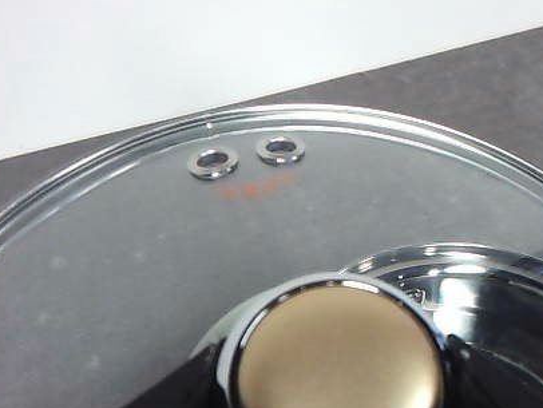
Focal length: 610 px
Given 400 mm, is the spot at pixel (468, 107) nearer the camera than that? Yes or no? No
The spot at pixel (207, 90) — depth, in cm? Roughly 79 cm from the viewpoint.
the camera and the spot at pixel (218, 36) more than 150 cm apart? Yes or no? No
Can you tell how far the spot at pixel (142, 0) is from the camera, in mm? Close to 696 mm.
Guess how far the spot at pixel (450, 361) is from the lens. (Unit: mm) Estimated at 113 mm.
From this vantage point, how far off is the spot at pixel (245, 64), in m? The camera is 0.78 m from the spot at pixel (245, 64).
